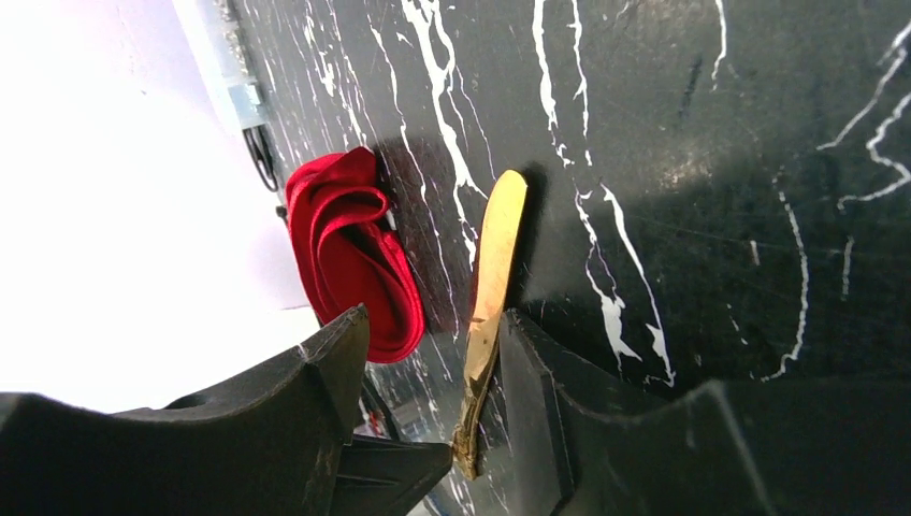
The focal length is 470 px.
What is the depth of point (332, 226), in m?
0.212
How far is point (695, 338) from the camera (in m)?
0.087
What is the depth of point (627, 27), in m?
0.076
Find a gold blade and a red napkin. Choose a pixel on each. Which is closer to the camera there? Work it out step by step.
Gold blade: pixel (507, 196), depth ≈ 12.2 cm
Red napkin: pixel (352, 266), depth ≈ 24.8 cm
Comparison: 12.2 < 24.8
Closer: gold blade
